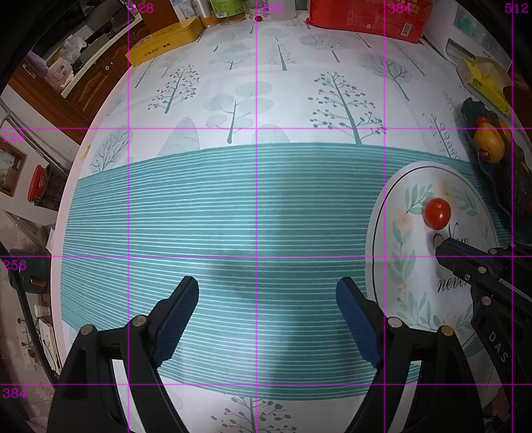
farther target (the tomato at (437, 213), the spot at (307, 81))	the spot at (307, 81)
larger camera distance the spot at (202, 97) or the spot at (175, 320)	the spot at (202, 97)
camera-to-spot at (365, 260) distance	14.4 cm
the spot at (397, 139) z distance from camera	16.6 cm
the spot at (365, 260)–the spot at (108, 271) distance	25.3 cm
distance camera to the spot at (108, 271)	17.2 cm
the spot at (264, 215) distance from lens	16.4 cm
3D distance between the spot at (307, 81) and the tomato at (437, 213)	20.4 cm
